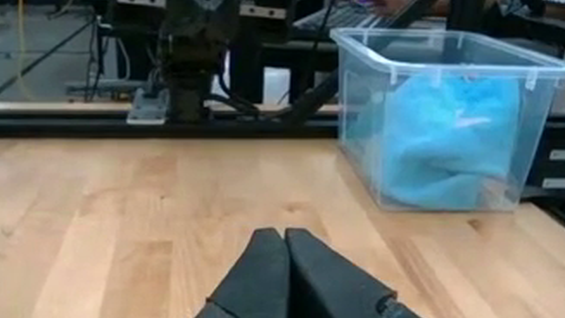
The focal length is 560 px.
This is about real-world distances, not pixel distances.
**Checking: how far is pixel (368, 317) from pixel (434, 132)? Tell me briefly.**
It comes to 49.1cm.

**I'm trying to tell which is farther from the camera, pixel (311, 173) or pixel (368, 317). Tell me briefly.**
Pixel (311, 173), I'd say.

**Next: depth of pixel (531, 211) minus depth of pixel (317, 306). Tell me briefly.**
By about 52.0cm.

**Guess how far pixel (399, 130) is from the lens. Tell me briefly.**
Somewhere near 54.1cm.

